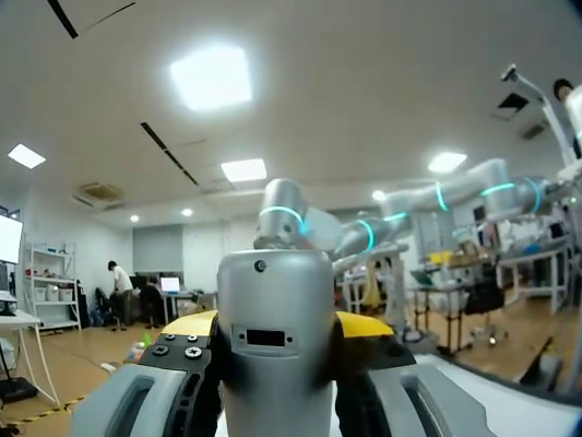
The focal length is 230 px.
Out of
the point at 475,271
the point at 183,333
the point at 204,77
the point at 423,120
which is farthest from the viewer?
the point at 475,271

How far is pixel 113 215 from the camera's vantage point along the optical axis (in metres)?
3.958

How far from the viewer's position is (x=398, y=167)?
381.1cm

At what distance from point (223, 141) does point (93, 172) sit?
6.964 ft

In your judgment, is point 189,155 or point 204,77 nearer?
point 204,77

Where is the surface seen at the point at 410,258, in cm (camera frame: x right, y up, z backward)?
(283.2, -95.2, -494.0)

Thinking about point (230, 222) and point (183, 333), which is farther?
point (230, 222)

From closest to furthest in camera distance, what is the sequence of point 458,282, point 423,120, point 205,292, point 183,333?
1. point 183,333
2. point 458,282
3. point 423,120
4. point 205,292

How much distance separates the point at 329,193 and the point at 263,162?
72.10 inches

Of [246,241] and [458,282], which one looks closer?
[458,282]

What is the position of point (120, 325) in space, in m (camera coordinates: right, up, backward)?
(-3.578, -2.296, -3.539)

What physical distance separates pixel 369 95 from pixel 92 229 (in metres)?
5.580

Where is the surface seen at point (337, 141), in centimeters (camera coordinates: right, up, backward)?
(62.4, 101.0, -289.2)

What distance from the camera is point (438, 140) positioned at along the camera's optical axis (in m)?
2.904

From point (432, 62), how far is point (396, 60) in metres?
0.401

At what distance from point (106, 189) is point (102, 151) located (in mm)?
1286

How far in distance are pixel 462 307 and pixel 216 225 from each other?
184.91 inches

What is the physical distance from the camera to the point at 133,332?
3268 mm

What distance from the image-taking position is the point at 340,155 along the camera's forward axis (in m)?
3.265

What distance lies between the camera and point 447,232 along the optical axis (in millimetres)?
4285

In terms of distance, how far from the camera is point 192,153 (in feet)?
8.841

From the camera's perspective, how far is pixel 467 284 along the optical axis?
1.655 meters

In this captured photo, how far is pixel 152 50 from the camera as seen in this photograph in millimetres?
1160
